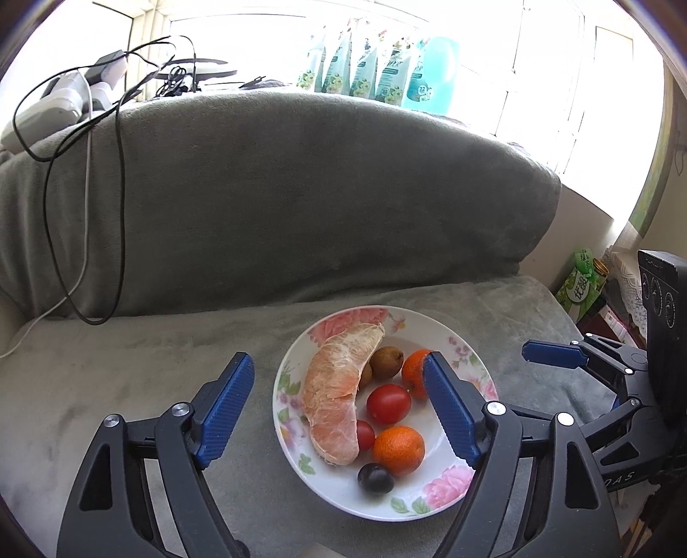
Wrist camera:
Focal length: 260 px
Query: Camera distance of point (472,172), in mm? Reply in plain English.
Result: The camera is separated from point (472,172) by 246 mm.
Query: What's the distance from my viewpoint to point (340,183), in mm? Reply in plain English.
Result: In this image, the depth of point (340,183) is roughly 216 mm.
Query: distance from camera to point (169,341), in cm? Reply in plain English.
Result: Looking through the camera, point (169,341) is about 20.2 cm away.
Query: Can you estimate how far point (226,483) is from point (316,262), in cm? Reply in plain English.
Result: A string stretched from point (316,262) to point (226,483) would measure 21.7 cm.
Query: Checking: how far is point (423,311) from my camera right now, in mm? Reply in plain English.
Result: In this image, the depth of point (423,311) is roughly 286 mm.
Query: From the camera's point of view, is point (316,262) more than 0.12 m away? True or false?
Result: true
